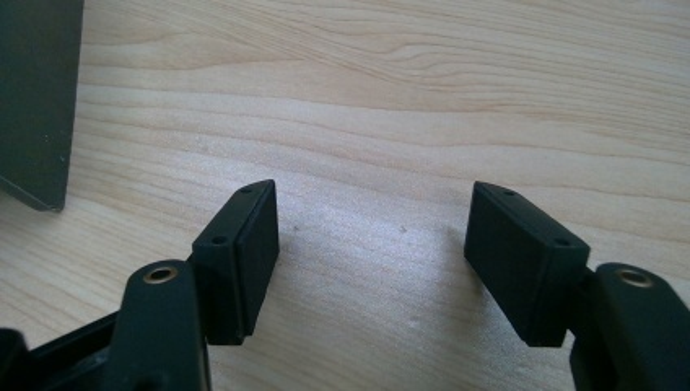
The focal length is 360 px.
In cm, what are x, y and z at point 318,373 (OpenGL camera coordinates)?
(-0.7, -4.5, -8.9)

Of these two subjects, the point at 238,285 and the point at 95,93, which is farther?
the point at 95,93

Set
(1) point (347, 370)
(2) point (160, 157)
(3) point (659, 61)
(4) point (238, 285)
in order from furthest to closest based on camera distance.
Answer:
1. (3) point (659, 61)
2. (2) point (160, 157)
3. (1) point (347, 370)
4. (4) point (238, 285)

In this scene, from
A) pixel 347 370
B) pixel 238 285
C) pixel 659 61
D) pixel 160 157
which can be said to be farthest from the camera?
pixel 659 61

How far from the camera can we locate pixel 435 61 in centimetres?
14.6

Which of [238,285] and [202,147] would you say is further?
[202,147]

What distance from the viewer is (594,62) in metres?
0.147

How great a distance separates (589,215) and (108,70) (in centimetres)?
18.5

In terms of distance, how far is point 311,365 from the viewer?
8.9 cm

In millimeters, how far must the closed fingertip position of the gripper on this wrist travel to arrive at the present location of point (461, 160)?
37

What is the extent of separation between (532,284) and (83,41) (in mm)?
190

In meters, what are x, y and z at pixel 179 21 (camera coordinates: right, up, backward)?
(-0.074, 0.078, -0.158)

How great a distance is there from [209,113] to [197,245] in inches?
3.23

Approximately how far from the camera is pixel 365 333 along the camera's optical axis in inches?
3.68

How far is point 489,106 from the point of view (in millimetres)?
134

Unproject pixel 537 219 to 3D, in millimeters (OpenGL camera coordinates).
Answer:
(40, -5, -72)

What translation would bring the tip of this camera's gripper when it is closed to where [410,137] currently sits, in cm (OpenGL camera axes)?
(1.5, 2.7, -1.4)

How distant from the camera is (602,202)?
11.4 cm

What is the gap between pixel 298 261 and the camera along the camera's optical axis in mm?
103

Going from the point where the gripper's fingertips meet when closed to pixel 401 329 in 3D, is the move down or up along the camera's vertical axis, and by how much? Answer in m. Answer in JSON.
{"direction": "down", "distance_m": 0.029}

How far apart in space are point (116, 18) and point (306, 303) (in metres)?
0.156

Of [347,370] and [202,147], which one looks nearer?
[347,370]

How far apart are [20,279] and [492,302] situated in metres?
0.133

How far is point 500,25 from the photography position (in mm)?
159

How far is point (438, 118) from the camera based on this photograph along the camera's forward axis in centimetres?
13.1

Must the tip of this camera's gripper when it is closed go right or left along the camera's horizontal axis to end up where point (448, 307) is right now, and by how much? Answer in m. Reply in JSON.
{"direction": "right", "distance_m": 0.020}

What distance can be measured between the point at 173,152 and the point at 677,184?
0.171 meters
